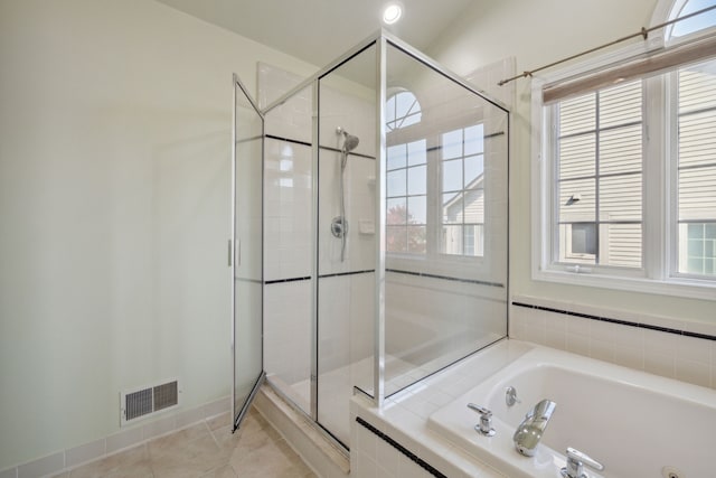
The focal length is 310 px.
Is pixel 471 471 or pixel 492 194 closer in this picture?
pixel 471 471

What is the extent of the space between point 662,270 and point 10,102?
3.22m

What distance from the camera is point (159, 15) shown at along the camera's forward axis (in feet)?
5.86

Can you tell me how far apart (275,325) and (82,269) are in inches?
46.5

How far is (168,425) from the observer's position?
6.07 ft

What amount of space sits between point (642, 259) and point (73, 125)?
301 cm

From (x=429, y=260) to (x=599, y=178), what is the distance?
1.05 meters

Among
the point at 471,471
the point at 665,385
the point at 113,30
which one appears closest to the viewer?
the point at 471,471

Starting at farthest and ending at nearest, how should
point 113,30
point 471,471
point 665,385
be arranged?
point 113,30 → point 665,385 → point 471,471

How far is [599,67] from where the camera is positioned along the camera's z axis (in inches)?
65.2

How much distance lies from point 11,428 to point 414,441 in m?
1.89

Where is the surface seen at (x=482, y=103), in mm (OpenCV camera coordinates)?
(793, -860, 1939)

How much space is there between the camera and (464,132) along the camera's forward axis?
1.90 meters

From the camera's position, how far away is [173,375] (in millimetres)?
1881

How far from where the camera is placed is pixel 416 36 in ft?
7.87

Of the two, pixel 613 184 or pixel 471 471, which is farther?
pixel 613 184

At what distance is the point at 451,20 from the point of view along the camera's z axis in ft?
7.58

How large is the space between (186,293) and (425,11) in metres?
2.54

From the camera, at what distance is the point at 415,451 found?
106 centimetres

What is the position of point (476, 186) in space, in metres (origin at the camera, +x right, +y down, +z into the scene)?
(0.73, -0.33, 1.90)

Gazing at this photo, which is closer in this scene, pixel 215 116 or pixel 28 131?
pixel 28 131

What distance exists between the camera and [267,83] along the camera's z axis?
2240 millimetres

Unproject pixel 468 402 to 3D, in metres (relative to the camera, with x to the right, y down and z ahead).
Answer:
(0.45, 0.67, 1.25)
